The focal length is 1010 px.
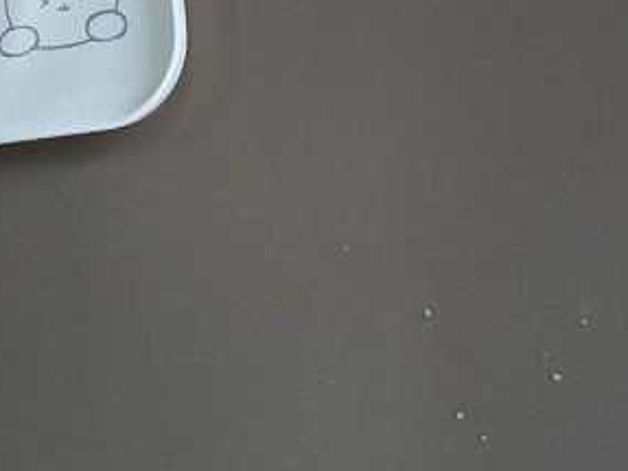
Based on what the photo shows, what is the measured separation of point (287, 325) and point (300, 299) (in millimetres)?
11

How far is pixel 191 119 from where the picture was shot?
38.9 centimetres

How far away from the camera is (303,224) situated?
0.374 m

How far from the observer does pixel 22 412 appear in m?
0.424

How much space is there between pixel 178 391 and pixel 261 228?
72 millimetres

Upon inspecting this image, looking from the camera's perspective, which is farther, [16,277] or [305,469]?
[16,277]

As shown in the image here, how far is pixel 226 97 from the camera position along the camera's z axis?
38.3 centimetres

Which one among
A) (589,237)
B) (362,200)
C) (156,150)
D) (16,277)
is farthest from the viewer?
(16,277)

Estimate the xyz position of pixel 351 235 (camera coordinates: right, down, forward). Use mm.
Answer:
(14, 0, 368)

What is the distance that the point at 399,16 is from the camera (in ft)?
1.167

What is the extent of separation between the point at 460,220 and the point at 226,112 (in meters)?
0.099

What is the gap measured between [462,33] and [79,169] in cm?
16.3

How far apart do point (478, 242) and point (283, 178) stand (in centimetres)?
7.7

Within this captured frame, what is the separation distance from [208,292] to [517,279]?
11.8 cm

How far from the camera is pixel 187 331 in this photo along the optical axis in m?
0.395

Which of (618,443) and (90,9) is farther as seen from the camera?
(90,9)

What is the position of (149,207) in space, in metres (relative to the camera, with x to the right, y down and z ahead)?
(-0.064, -0.011, 0.398)

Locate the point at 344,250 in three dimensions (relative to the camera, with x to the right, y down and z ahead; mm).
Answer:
(11, 5, 369)

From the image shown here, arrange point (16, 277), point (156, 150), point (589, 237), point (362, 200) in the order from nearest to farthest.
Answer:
point (589, 237) → point (362, 200) → point (156, 150) → point (16, 277)

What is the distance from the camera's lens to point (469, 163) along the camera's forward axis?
350mm

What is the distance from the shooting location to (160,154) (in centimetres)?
39.5

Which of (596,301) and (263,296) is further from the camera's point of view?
(263,296)

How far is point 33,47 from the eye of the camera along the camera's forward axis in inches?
16.24
